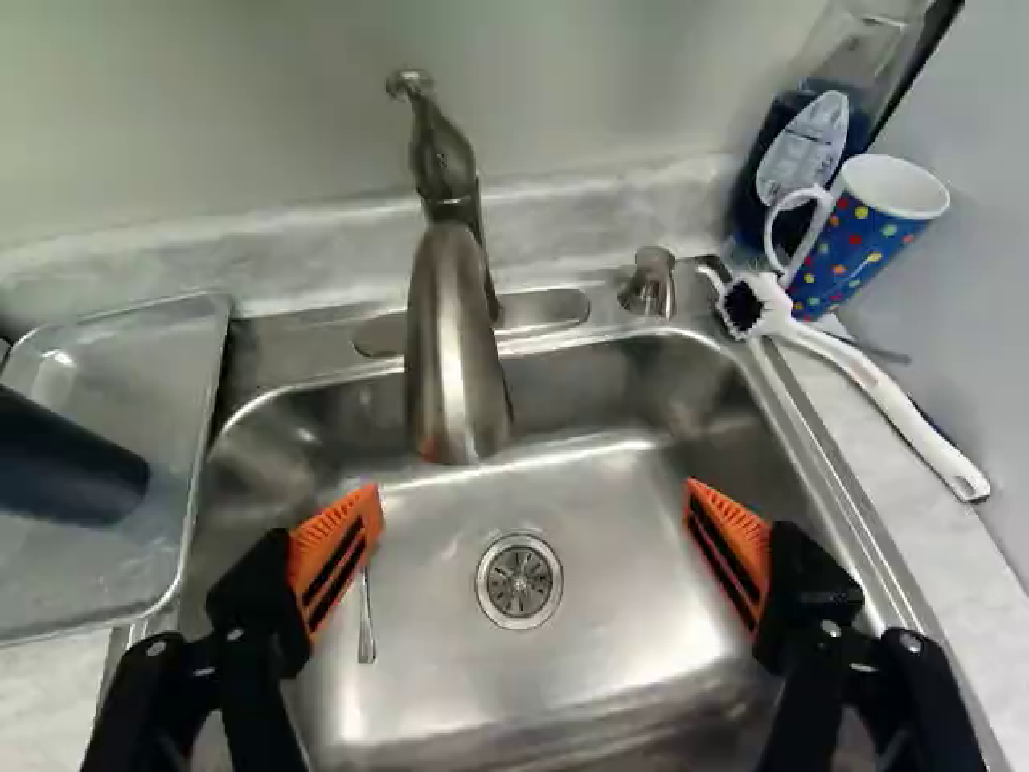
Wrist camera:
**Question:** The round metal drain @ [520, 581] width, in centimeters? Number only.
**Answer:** 11

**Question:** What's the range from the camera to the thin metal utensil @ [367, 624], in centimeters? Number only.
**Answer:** 48

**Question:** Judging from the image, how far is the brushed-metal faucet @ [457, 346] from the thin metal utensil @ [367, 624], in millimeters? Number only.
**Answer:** 467

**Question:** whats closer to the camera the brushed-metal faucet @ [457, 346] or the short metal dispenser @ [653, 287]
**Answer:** brushed-metal faucet

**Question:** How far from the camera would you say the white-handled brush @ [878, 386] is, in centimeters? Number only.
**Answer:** 37

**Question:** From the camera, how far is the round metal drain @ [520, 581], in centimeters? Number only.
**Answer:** 51

